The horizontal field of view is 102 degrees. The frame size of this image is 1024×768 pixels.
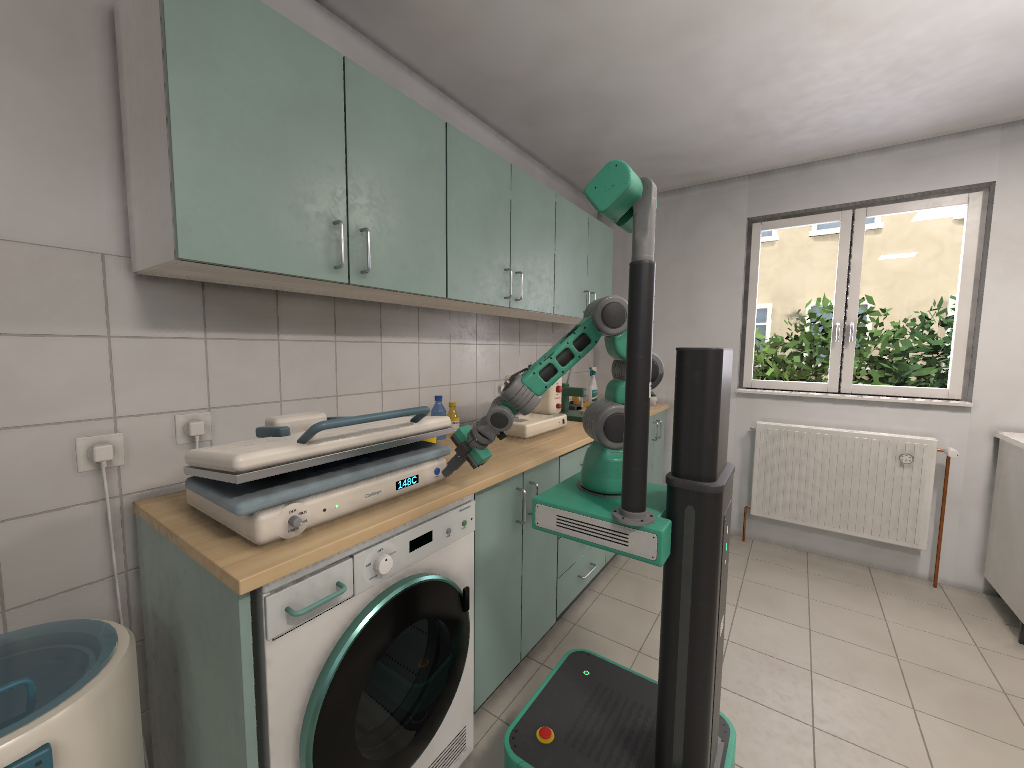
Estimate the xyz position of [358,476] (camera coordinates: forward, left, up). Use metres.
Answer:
(1.006, 0.375, -0.226)

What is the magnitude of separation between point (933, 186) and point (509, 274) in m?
2.38

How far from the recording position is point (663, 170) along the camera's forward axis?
2.64m

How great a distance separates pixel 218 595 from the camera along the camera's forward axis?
77.7 cm

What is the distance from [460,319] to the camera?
6.687ft

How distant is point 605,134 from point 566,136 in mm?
207

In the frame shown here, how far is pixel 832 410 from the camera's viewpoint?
2.52 metres

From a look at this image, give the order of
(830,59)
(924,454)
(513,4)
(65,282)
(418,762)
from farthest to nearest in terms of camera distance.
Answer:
1. (924,454)
2. (830,59)
3. (513,4)
4. (418,762)
5. (65,282)

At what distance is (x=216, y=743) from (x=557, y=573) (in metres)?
1.23

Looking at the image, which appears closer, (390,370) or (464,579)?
(464,579)

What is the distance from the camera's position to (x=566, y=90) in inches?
72.08

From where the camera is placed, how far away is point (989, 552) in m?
2.15

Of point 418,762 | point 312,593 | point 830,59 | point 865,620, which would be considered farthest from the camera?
point 865,620

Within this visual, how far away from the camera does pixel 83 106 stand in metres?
0.95

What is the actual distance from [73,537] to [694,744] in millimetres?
1497

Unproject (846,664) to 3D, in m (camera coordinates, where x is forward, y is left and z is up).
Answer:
(1.695, -1.376, -1.154)

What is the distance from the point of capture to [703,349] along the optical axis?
843 mm

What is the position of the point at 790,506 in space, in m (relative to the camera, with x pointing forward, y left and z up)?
(2.585, -1.747, -0.769)

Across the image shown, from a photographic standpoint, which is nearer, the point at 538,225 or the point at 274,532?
the point at 274,532

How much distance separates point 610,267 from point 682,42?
4.308ft

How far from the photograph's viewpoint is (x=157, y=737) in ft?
3.57

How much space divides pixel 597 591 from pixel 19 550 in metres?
2.13

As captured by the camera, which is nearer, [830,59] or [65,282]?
[65,282]
